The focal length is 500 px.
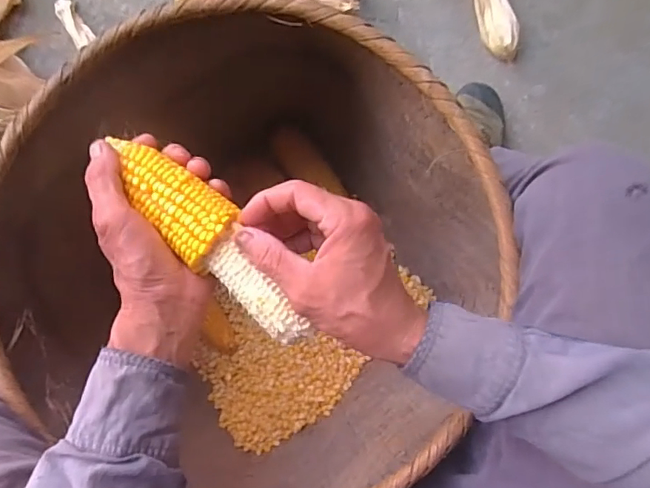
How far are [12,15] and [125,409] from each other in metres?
0.831

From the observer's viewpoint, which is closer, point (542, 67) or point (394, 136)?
point (394, 136)

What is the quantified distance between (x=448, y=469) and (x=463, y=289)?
0.281m

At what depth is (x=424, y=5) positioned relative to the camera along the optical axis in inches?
35.31

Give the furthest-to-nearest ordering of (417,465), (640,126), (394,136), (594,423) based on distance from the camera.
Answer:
(640,126)
(394,136)
(417,465)
(594,423)

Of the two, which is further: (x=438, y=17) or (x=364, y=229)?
(x=438, y=17)

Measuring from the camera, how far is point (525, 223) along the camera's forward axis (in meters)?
0.398

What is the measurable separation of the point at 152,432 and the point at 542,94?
84.2 centimetres

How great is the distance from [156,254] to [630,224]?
32.8 centimetres

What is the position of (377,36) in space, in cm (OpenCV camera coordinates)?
(4.6, -18.3, 45.3)

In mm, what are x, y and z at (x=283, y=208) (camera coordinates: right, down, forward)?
(-28, -23, 338)

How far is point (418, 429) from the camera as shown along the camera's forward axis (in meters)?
0.489

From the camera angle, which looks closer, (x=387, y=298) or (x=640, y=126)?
(x=387, y=298)

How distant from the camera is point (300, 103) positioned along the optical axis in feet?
2.420

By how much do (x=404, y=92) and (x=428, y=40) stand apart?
16.63 inches

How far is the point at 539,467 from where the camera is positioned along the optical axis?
380mm

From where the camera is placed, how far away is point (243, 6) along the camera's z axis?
454mm

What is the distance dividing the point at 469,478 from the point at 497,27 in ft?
2.447

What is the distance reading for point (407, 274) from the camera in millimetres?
790

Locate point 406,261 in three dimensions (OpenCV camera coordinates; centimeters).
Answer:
(12.9, 2.9, 79.7)

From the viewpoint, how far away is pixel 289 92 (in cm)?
73.1

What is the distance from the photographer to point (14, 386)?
39.7 centimetres

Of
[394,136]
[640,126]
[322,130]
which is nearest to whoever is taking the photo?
[394,136]
